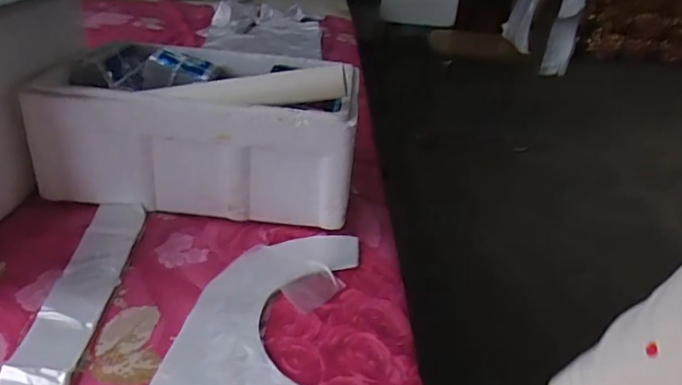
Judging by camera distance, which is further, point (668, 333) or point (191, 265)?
point (191, 265)

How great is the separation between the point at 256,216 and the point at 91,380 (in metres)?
0.276

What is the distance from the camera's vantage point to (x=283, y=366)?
1.613 ft

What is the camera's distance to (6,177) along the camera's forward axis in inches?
24.29

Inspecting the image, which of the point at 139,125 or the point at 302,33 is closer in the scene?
the point at 139,125

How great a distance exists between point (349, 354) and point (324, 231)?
200 mm

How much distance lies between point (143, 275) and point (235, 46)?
0.950 m

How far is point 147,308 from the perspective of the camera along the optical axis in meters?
0.540

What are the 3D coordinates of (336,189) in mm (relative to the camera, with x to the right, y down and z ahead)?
(-6, -4, 652)

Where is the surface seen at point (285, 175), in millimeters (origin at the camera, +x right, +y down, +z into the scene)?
(-67, -21, 643)

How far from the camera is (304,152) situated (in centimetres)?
62.1

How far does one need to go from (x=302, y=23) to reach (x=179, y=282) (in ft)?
4.211

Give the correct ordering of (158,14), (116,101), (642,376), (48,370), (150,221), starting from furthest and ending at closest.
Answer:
1. (158,14)
2. (150,221)
3. (116,101)
4. (48,370)
5. (642,376)

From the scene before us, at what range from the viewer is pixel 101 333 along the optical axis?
0.507 m

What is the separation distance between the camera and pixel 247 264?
0.594 m

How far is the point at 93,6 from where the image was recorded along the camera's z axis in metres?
1.610

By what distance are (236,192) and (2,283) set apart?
26.3cm

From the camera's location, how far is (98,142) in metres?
0.611

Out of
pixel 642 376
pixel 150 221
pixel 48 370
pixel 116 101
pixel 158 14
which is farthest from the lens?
pixel 158 14

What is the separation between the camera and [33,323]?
0.501m

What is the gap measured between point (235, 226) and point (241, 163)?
0.092 metres

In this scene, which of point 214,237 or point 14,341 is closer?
point 14,341

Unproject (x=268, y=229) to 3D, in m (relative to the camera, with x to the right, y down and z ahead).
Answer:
(-0.092, 0.047, 0.674)
